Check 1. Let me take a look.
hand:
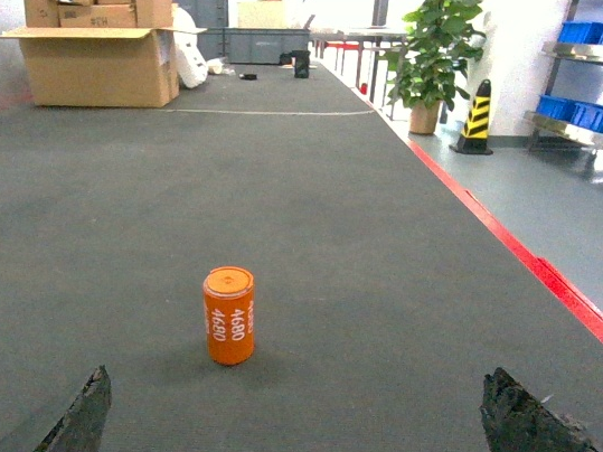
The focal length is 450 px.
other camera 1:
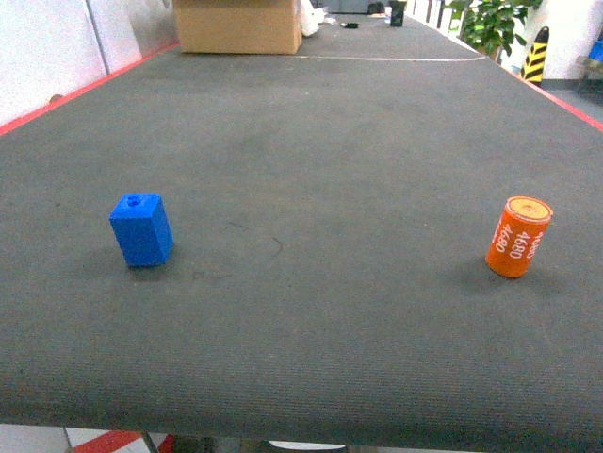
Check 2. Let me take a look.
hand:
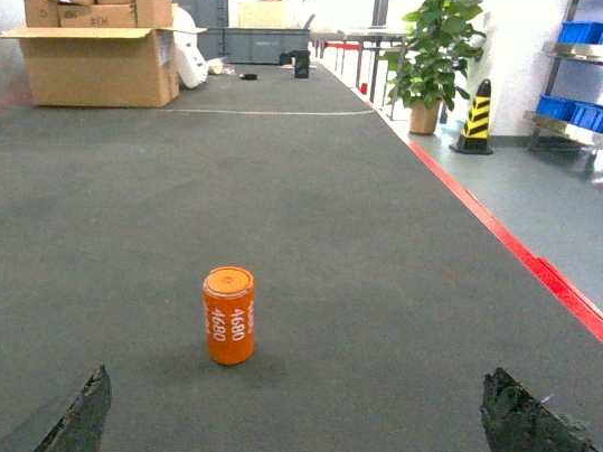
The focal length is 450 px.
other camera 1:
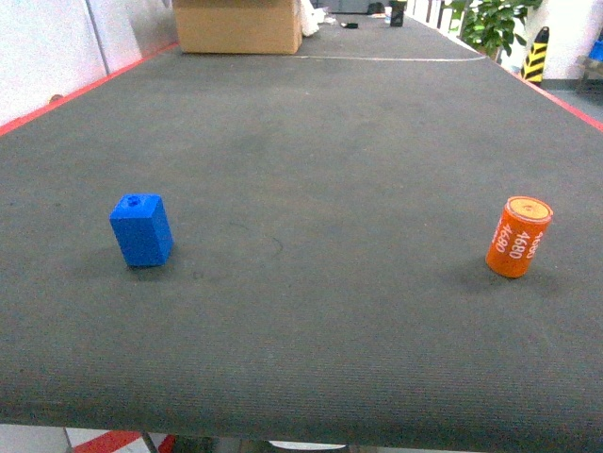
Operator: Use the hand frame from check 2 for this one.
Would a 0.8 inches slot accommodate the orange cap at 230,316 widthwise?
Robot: No
